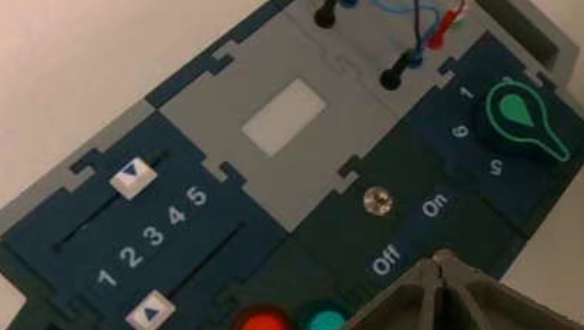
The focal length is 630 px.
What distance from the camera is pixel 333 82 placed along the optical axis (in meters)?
0.39

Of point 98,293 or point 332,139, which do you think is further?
point 332,139

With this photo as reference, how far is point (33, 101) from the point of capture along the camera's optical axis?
1.436ft

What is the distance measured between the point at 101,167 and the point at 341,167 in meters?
0.13

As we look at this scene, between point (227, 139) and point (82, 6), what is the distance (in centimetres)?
17.6

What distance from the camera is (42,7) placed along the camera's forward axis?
1.508 feet

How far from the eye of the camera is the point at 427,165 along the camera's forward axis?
1.241ft

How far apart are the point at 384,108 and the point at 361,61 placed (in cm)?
3.4

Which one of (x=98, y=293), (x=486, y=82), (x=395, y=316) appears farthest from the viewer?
(x=486, y=82)

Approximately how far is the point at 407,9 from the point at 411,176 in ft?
0.39

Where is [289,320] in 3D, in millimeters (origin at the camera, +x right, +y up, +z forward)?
(0, -82, 333)

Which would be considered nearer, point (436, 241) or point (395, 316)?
point (395, 316)

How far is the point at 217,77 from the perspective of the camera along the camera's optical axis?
1.228ft

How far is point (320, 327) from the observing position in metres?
0.33

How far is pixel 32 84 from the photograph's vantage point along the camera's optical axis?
44.1 centimetres

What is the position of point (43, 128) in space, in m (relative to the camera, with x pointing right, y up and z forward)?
(-0.156, 0.023, 0.433)

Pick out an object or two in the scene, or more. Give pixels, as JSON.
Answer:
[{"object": "teal button", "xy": [326, 326]}]

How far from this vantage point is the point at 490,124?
372mm
